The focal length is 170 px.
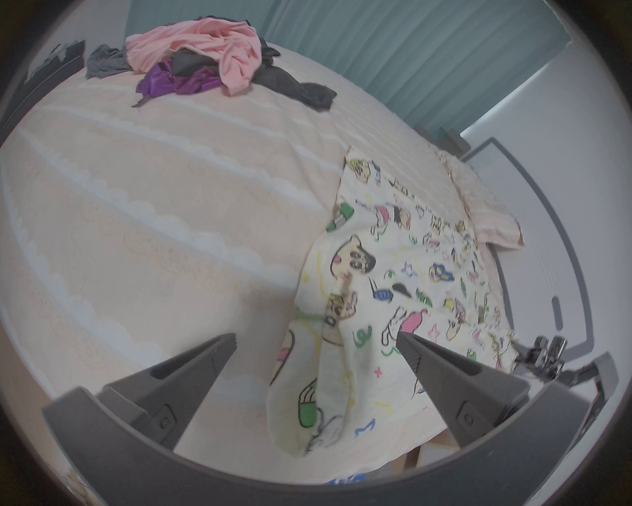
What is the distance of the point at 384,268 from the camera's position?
0.522 ft

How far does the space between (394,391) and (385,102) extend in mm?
1654

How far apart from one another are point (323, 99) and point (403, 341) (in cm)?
38.0

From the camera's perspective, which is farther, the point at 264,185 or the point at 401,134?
the point at 401,134

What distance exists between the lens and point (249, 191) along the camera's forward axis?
13.3cm

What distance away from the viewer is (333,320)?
11.1cm

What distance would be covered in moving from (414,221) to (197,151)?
11.72 inches

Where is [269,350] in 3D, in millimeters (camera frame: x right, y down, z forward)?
(-28, 60, 95)

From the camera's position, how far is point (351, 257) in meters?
0.149

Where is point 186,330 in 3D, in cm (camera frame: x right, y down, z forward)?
(-7.3, 4.4, 7.7)

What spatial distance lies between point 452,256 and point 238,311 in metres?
0.365

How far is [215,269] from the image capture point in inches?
3.90

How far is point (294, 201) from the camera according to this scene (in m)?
0.150

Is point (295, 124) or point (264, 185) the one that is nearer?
point (264, 185)

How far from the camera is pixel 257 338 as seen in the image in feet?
0.311

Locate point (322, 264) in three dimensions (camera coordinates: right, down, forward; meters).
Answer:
(0.006, 0.008, 0.130)

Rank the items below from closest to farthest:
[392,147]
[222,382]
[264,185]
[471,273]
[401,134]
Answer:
[222,382] → [264,185] → [471,273] → [392,147] → [401,134]

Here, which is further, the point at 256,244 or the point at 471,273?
the point at 471,273

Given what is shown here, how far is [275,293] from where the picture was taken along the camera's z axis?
11.2cm

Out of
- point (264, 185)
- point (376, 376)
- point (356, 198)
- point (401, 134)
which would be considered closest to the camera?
point (376, 376)

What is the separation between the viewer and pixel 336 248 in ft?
0.474

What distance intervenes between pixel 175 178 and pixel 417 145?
905mm
